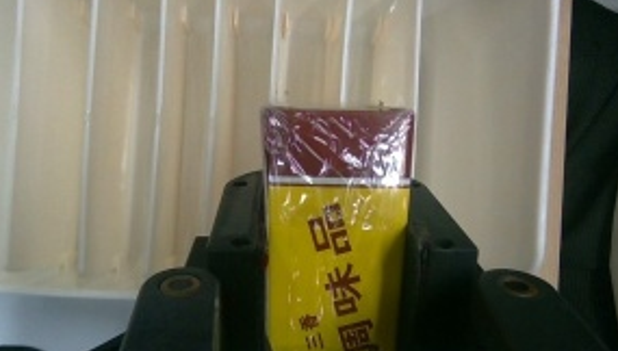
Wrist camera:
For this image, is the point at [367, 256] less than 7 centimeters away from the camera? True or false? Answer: False.
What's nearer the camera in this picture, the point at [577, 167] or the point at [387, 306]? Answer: point at [387, 306]
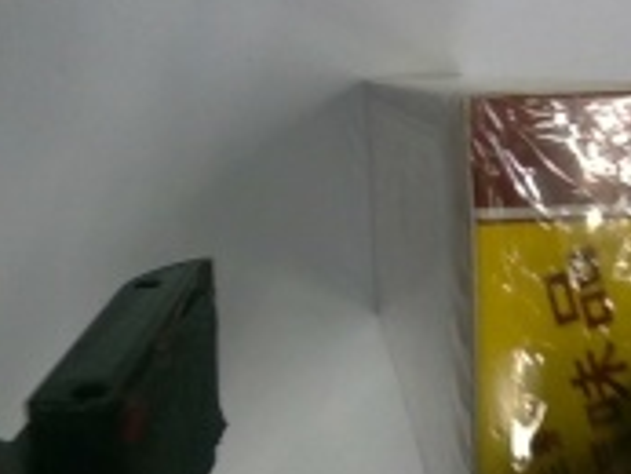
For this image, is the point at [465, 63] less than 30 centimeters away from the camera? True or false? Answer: True.
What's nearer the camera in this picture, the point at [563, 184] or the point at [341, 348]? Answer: point at [563, 184]
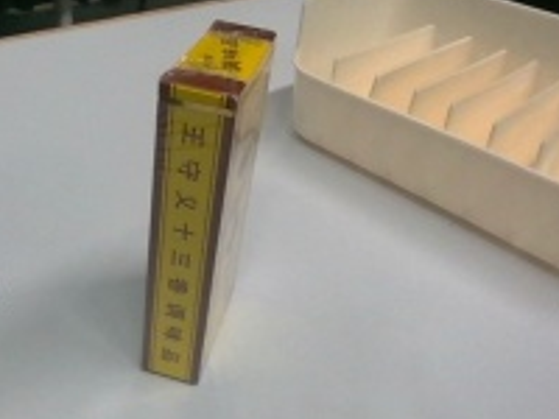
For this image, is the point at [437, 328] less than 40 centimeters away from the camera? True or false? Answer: True.
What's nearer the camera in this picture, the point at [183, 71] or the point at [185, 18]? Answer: point at [183, 71]
